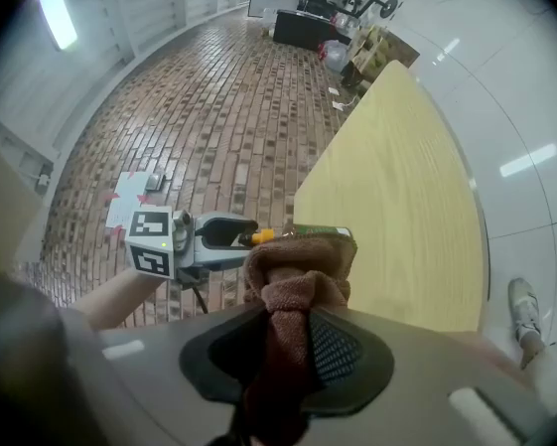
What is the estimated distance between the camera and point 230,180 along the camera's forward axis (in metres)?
0.683

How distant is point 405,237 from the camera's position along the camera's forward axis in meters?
0.136

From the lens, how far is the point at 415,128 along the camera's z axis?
11.8 cm

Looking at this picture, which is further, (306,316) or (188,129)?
(188,129)

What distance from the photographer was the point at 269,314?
0.306 ft

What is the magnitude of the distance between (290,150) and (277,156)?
88 millimetres

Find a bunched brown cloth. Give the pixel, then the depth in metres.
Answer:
[295, 274], 0.106 metres

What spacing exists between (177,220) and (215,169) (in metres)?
0.565

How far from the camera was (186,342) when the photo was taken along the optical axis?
47mm

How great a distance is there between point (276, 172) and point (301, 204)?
0.849 ft

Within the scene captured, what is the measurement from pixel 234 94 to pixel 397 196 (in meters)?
1.154

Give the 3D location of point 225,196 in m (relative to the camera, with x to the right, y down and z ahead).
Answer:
(-0.238, -0.121, 0.662)

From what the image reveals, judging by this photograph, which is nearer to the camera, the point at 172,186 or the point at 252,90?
the point at 172,186

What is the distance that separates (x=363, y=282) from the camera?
0.196 m

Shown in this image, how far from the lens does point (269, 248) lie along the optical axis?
109 mm

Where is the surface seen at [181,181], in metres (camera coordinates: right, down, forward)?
(-0.460, -0.198, 0.640)

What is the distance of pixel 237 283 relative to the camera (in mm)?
586

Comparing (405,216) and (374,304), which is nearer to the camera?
(405,216)
